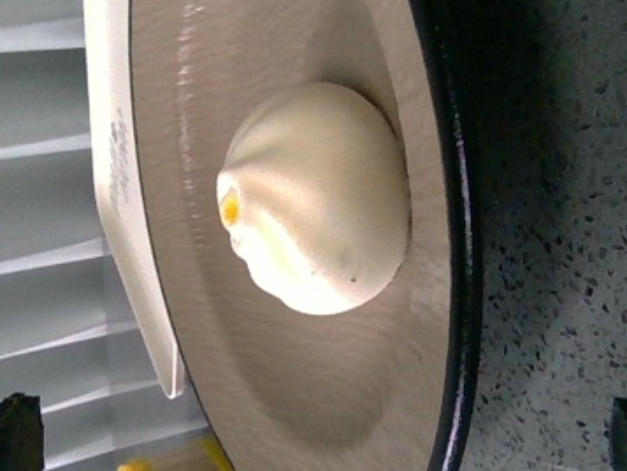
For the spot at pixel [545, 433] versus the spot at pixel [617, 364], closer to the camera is the spot at pixel [617, 364].
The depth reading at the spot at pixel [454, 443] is one hundred twenty-seven millimetres.
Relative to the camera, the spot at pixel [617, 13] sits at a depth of one hundred thirty-six millimetres.
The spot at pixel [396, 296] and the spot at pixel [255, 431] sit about ninety-five millimetres from each other.
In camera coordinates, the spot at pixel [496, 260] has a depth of one hundred seventy-nine millimetres.
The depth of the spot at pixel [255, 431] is two hundred forty-three millimetres.
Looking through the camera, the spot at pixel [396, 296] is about one hundred seventy-seven millimetres away.
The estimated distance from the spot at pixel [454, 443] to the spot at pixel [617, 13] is eighty-five millimetres.
